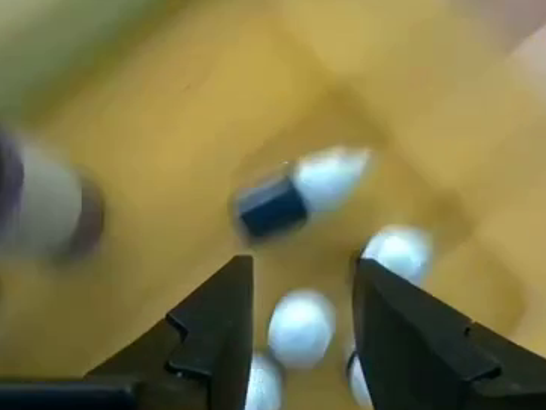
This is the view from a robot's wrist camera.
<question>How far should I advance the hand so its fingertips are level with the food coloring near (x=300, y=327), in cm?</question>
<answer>It's 3.9 cm.</answer>
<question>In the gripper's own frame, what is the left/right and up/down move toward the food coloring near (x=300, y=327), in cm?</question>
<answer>It's 0.1 cm right and 3.9 cm down.</answer>
